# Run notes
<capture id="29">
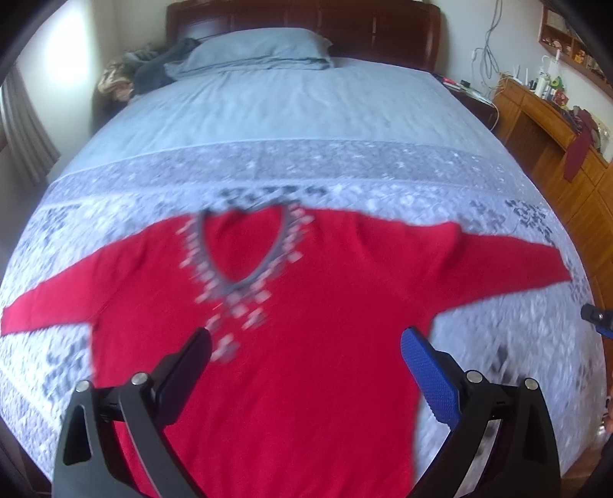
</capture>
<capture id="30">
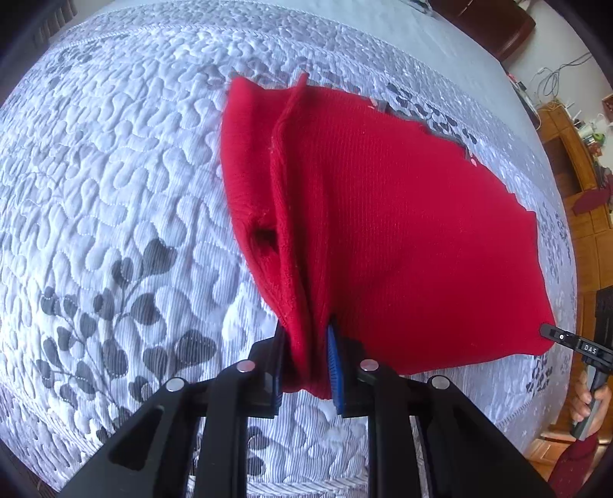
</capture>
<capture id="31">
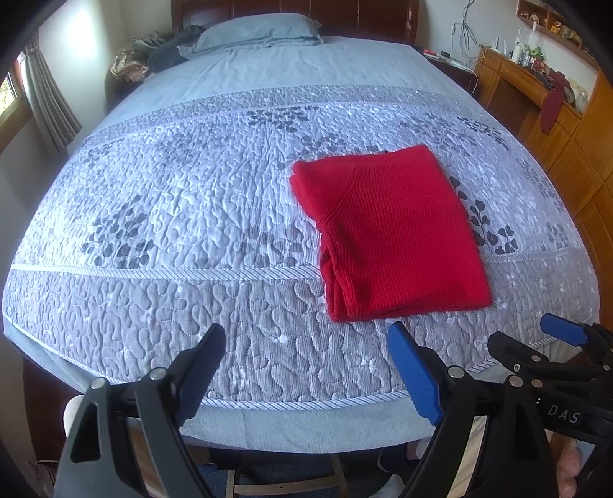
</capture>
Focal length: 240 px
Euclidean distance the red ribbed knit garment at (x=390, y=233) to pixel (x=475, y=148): 41.4cm
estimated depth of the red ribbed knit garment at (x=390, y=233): 28.3cm
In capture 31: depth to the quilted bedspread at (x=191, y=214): 34.4cm
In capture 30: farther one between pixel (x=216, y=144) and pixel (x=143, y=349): pixel (x=216, y=144)
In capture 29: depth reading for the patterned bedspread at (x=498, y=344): 22.5cm
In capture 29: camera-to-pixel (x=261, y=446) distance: 17.3cm
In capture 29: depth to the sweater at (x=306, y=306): 26.5cm
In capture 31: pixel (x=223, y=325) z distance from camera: 25.9cm
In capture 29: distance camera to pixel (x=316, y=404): 20.2cm
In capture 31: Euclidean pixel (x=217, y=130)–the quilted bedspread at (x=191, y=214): 26.8cm
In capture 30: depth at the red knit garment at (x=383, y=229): 15.8cm
